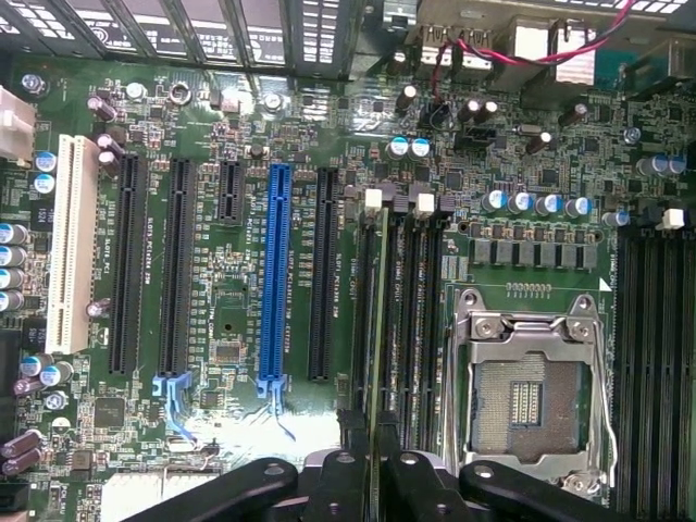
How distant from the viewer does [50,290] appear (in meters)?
0.165

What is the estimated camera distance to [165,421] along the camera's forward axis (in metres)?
0.181

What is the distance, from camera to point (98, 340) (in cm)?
17.9

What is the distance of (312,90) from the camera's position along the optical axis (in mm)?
191

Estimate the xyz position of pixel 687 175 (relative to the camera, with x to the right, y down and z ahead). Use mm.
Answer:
(167, -44, 208)

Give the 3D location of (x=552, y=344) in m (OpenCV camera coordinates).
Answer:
(0.093, 0.035, 0.193)

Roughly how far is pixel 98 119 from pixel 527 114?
0.632ft

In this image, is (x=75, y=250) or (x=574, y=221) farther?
(x=574, y=221)

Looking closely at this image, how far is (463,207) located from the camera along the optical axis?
0.196 meters

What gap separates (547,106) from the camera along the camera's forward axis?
0.197 metres

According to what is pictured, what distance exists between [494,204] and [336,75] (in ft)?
0.297

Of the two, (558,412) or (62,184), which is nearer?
(62,184)

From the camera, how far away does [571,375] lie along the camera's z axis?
0.643ft

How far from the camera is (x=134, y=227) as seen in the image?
17.9 centimetres

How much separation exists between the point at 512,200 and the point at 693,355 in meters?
0.117

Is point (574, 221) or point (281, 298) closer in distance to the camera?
point (281, 298)

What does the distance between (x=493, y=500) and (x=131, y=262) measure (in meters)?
0.159

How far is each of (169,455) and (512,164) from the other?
0.200 m

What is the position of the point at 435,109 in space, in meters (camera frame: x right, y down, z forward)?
(0.037, -0.065, 0.178)

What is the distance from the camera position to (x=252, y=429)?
0.184 metres

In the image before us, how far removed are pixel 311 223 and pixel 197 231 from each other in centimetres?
4.9
